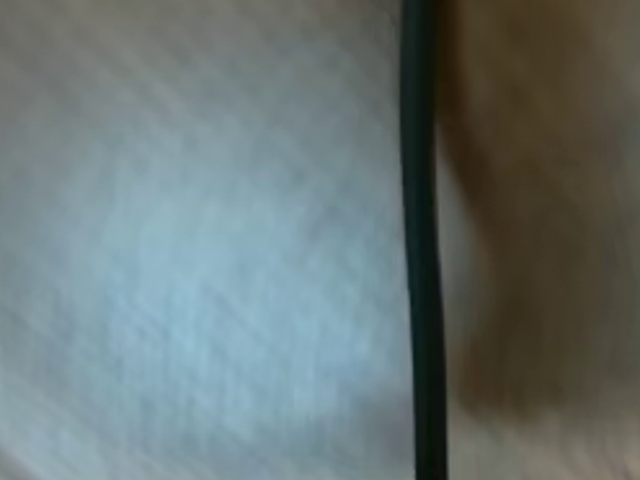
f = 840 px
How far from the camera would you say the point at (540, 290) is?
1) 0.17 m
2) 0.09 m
2)
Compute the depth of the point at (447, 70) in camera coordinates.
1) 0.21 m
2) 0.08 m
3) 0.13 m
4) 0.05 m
2)
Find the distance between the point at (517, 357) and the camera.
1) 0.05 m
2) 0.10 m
2)
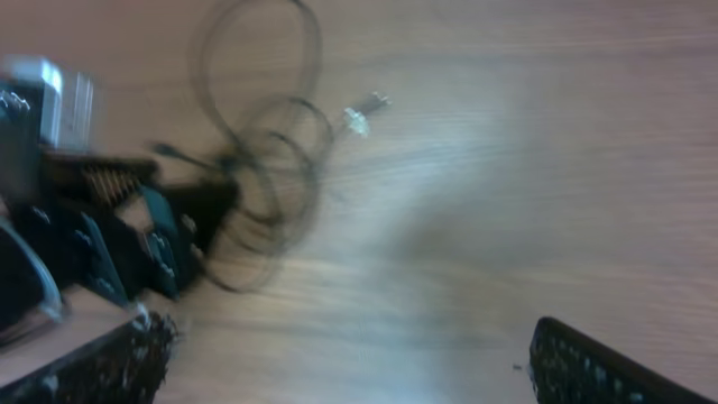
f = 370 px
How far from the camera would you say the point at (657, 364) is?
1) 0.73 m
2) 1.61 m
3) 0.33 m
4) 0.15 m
3)
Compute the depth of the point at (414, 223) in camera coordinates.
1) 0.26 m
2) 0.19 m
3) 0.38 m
3)
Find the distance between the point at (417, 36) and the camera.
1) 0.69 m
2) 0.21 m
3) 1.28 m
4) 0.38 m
4)
